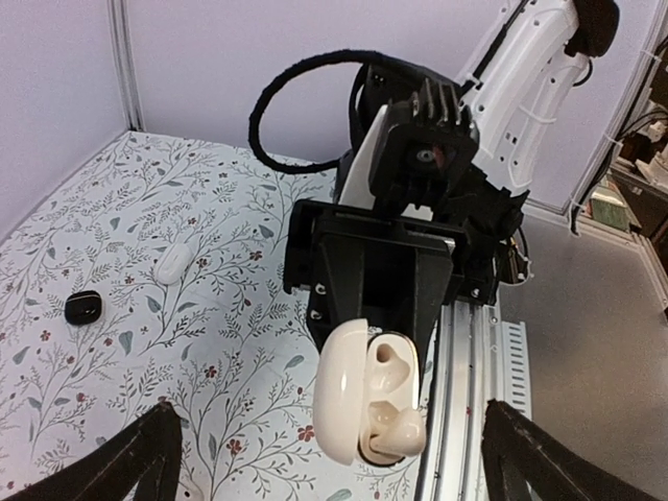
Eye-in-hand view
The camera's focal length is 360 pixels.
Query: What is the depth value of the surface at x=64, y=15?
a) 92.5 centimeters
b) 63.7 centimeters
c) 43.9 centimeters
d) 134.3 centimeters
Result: c
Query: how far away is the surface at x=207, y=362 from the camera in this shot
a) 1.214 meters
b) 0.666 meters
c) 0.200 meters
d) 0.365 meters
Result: d
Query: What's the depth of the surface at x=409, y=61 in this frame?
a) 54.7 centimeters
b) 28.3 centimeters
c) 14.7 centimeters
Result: a
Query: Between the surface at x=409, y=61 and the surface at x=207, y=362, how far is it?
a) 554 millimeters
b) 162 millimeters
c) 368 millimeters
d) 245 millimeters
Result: a
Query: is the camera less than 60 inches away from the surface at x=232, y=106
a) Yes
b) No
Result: a
